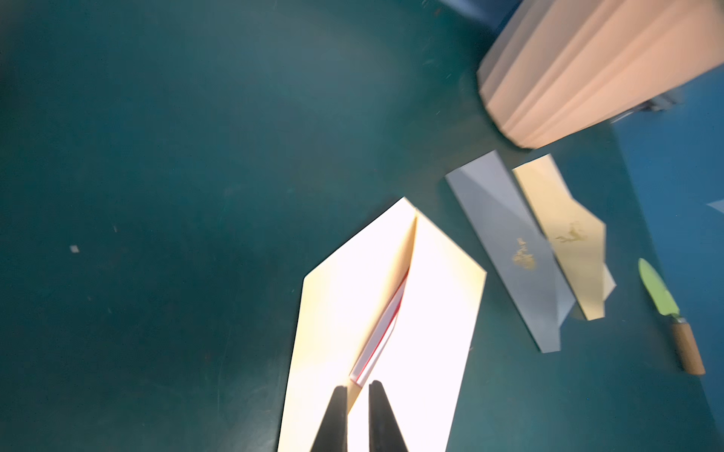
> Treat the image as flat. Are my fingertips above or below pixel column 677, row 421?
Above
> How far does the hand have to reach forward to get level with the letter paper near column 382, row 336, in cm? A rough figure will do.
8 centimeters
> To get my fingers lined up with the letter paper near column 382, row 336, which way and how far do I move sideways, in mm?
Right 20 millimeters
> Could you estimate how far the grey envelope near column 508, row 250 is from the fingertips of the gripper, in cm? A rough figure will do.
26 centimeters
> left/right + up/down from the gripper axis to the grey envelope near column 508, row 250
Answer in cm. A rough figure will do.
Right 17 centimeters, then down 5 centimeters
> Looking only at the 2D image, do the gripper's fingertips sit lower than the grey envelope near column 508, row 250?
Yes
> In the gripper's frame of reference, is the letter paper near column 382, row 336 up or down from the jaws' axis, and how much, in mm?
Down 67 millimeters
